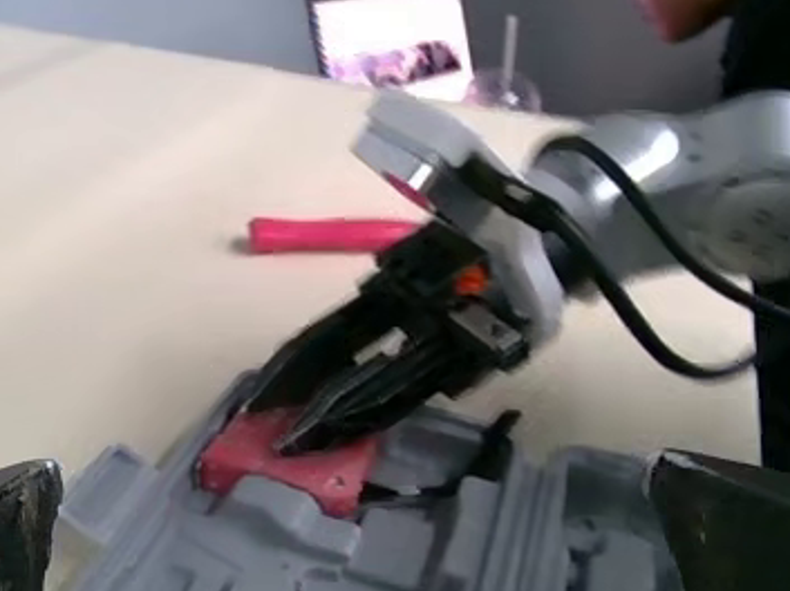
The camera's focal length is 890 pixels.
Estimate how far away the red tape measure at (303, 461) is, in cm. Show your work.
Real span ~ 5.9 cm
Endpoints: (208, 444), (369, 473)
Span in the image = sqrt((369 - 208)**2 + (473 - 444)**2) = 164 px
Distance = focal length * real span / span in the image = 890 * 5.9 / 164 = 32.0 cm
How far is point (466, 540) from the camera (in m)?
0.288
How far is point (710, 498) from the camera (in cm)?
9.0
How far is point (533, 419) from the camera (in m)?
0.367
